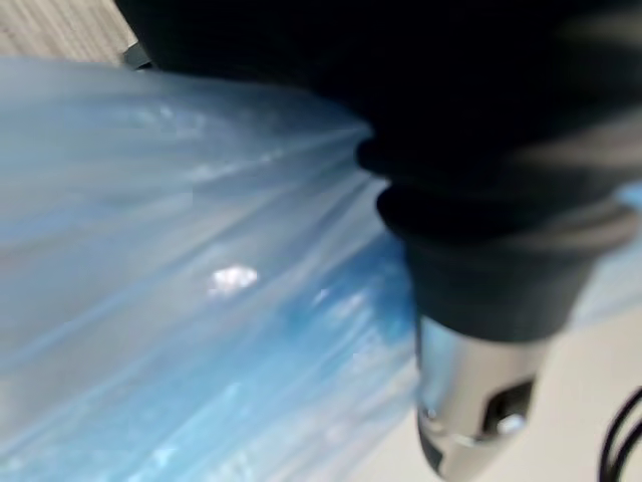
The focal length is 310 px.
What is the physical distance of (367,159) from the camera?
9.7cm

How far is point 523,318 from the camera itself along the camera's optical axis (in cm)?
17.3

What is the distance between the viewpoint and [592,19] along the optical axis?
0.117 m

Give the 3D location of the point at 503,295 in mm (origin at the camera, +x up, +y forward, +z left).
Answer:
(-18, 154, -86)

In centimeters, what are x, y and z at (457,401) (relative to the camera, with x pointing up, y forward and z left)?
(-11.5, 25.6, -10.5)

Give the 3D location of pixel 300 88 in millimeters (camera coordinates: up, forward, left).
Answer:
(82, 151, 13)

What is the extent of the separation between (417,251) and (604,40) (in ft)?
0.360

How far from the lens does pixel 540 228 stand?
0.128 meters

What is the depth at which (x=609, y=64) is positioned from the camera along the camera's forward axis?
0.414 feet

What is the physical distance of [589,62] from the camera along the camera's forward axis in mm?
126

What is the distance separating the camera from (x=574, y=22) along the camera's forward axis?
119mm

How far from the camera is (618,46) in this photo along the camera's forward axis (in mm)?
122

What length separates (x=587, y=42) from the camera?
0.398 feet

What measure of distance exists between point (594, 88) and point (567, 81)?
0.042ft
